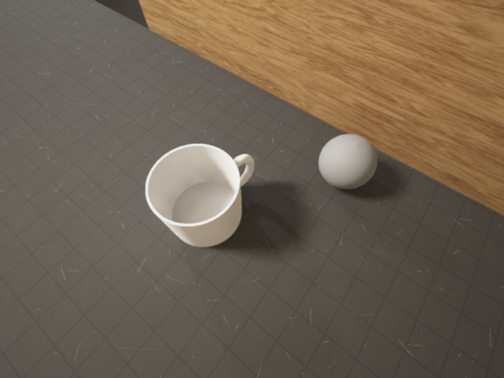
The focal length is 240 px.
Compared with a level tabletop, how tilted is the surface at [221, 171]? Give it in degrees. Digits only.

89

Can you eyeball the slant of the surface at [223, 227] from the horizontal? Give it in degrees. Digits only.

89

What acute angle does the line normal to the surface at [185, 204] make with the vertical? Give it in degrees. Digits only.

0

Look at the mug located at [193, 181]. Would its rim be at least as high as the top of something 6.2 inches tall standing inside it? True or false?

false

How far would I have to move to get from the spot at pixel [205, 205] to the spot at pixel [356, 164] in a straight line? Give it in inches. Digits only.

7.2

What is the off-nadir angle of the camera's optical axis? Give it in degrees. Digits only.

28

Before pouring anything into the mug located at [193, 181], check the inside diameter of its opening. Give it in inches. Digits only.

3.4

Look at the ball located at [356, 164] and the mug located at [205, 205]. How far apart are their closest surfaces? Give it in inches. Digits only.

3.2

